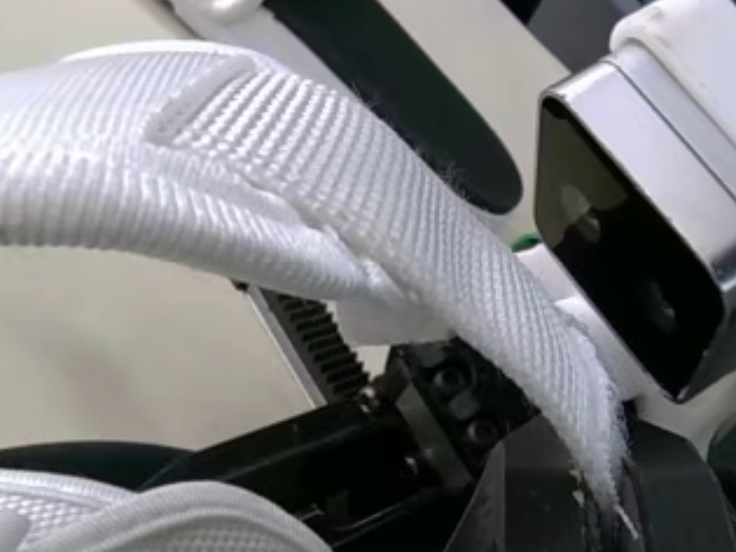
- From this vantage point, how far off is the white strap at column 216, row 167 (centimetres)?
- Maybe 6.8 centimetres.
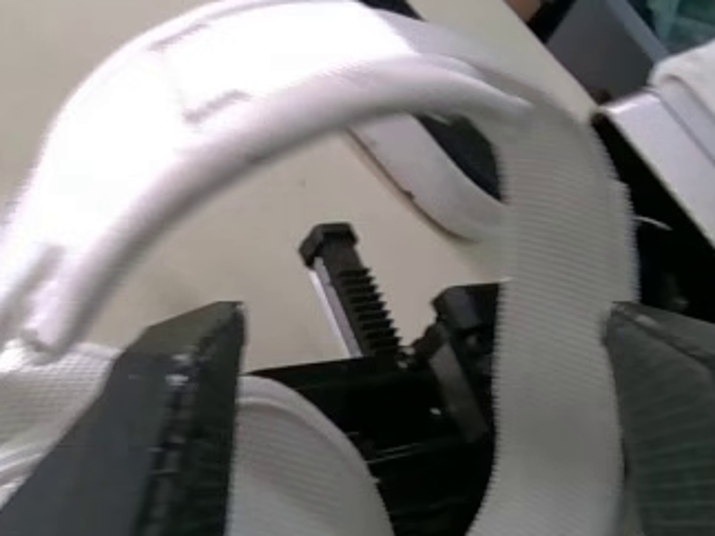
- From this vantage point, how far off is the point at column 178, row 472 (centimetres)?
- Maybe 6.8 centimetres.
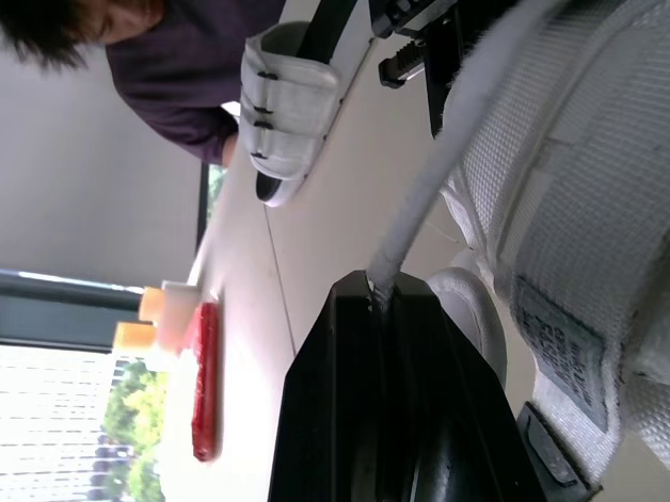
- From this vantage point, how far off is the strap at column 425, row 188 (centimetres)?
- Maybe 8.4 centimetres.
